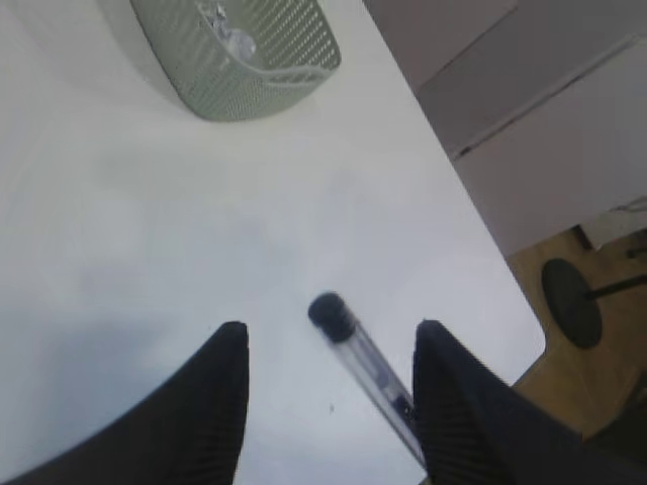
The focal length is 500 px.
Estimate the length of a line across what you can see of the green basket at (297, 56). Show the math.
Physical span ≈ 17.0 cm
Edges: (160, 60), (340, 60)
Apparent span = 340 - 160 = 180 px
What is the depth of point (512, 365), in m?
0.603
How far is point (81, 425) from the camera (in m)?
0.306
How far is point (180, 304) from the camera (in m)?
0.379
